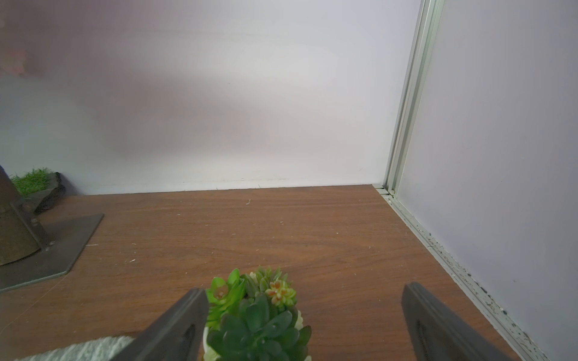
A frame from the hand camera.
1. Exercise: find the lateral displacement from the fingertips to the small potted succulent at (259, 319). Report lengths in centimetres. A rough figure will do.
My estimate is 3 centimetres to the left.
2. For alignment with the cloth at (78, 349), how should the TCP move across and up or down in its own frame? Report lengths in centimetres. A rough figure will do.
Go 21 centimetres to the left and 13 centimetres down.
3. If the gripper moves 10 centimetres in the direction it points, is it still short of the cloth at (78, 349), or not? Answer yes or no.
No.
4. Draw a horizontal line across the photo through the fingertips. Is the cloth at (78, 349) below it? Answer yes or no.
Yes.
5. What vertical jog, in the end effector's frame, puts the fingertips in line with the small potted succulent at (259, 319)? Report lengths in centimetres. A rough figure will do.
Move 6 centimetres down.
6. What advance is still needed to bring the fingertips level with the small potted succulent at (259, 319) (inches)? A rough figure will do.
It's 1 inch.
